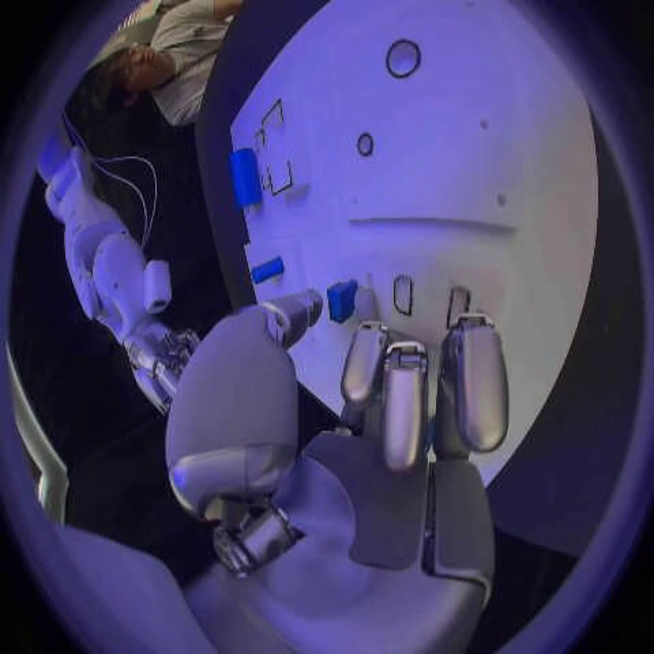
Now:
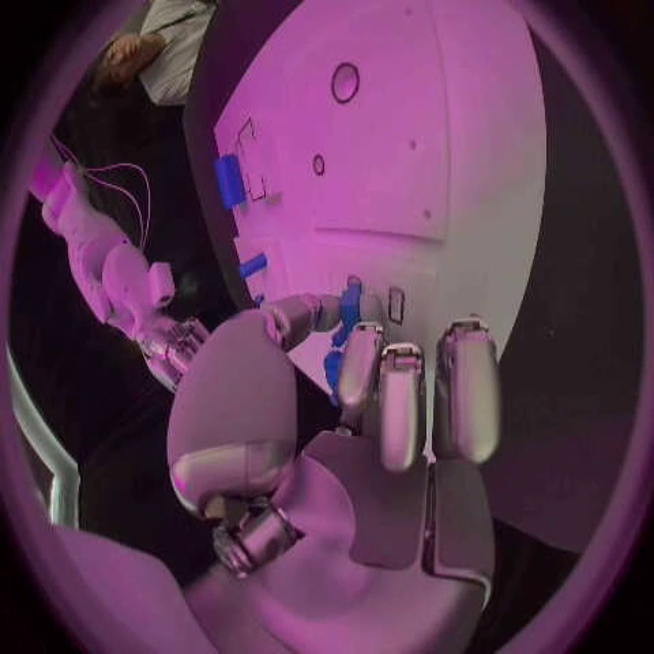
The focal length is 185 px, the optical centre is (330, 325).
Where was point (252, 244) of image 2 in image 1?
[266, 248]
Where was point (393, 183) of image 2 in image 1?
[459, 164]
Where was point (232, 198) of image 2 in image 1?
[246, 196]
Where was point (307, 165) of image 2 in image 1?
[349, 146]
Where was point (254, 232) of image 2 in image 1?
[269, 234]
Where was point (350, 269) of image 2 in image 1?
[397, 268]
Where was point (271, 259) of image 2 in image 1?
[289, 264]
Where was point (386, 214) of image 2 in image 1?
[450, 199]
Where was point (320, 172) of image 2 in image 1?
[367, 152]
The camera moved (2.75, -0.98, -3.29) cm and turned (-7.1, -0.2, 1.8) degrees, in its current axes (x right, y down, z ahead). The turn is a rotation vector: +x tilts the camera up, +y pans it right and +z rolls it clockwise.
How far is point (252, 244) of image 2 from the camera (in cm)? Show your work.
Same point in image 1: (266, 248)
Lens distortion: too large to triangulate
Depth ≈ 24.9 cm
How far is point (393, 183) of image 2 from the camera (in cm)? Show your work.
Same point in image 1: (459, 164)
Lens distortion: too large to triangulate
Depth ≈ 9.0 cm
